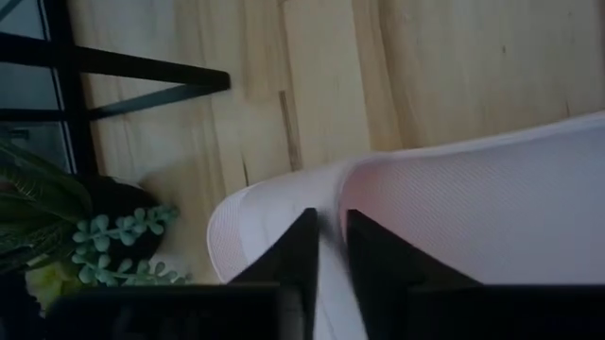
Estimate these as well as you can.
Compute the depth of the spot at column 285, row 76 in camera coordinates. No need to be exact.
0.19 metres.
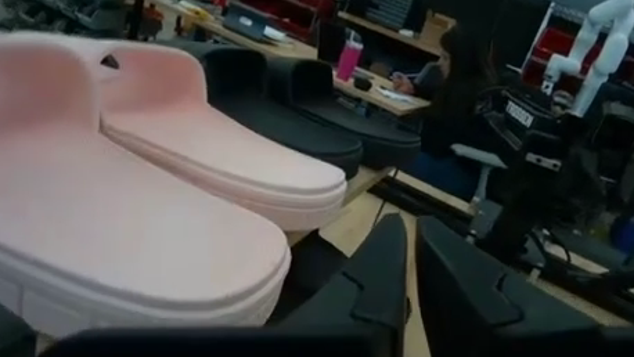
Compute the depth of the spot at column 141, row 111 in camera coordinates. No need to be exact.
0.27 metres.
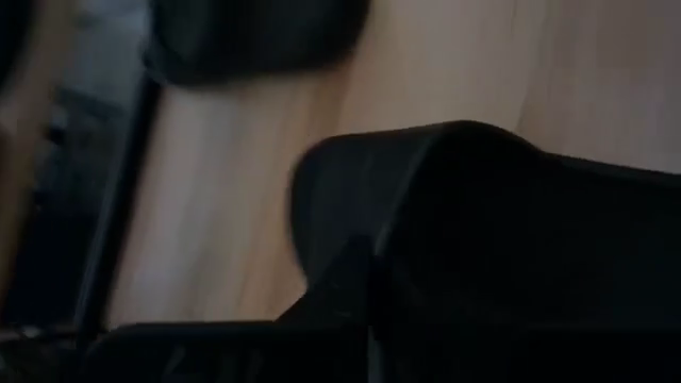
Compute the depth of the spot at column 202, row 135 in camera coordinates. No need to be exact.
0.32 metres.
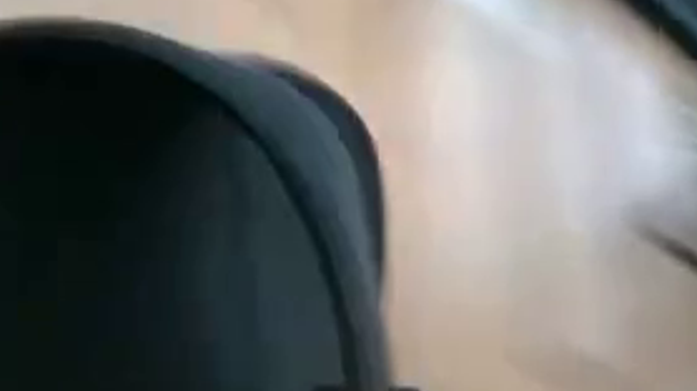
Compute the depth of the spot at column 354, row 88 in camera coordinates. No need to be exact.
0.32 metres.
